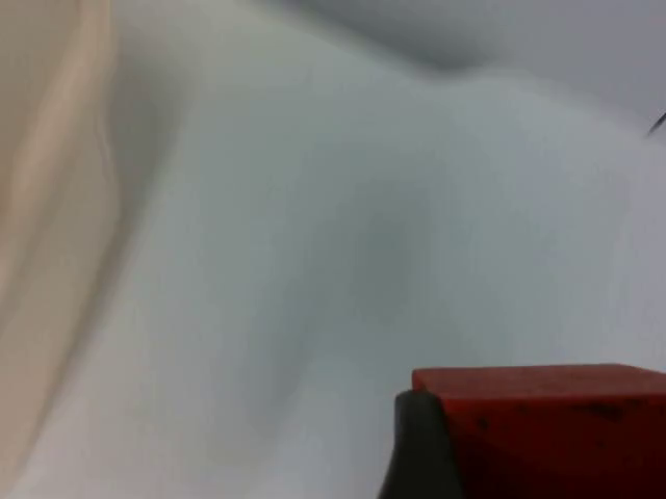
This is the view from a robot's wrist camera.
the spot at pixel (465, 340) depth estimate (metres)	0.36
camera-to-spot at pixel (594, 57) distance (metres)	0.40
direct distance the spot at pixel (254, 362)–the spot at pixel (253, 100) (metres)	0.17
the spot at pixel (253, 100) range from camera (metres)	0.40
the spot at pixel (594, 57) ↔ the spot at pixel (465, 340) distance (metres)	0.20
